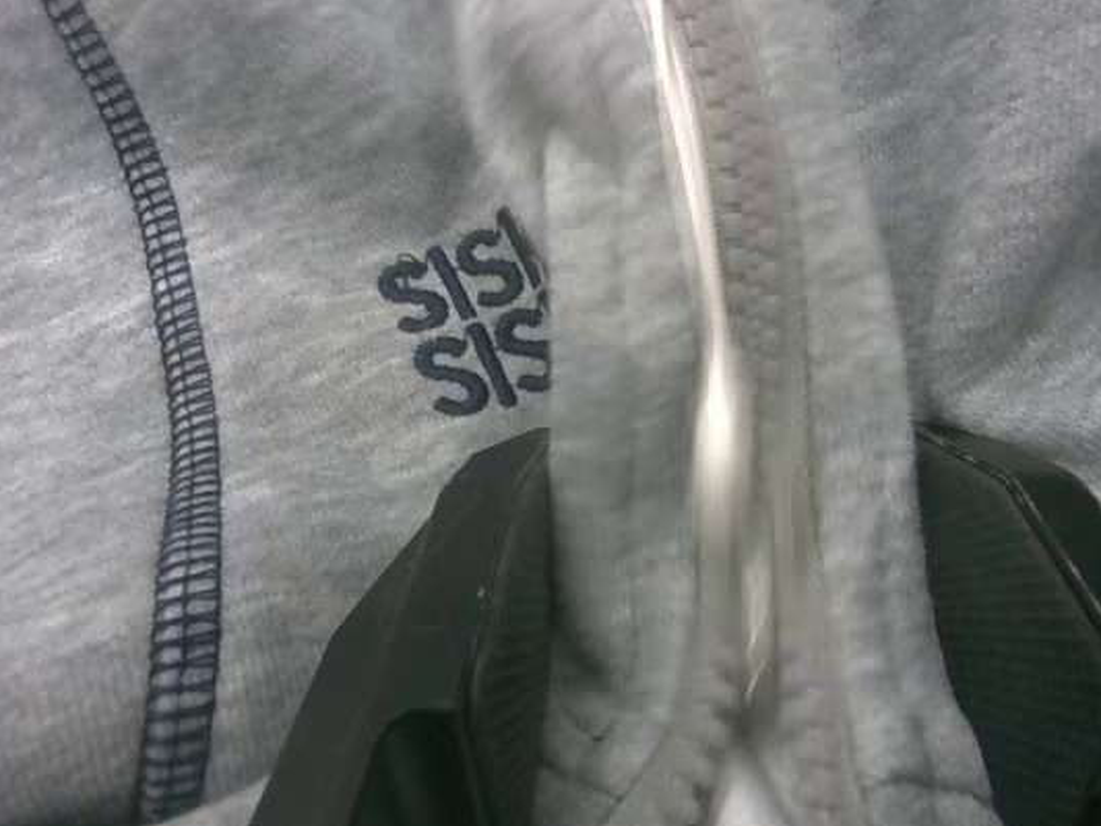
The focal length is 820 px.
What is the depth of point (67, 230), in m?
0.104
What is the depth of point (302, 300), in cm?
10.2
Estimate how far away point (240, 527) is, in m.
0.091
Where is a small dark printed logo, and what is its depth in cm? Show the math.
Position in the image: (480, 296)
Endpoints: (447, 250), (518, 402)
Apparent size = √((518 − 447)² + (402 − 250)²) = 168 px
Physical size ≈ 2.2 cm
Depth = focal length × physical size ÷ apparent size = 820 × 2.2 ÷ 168 = 10.7 cm
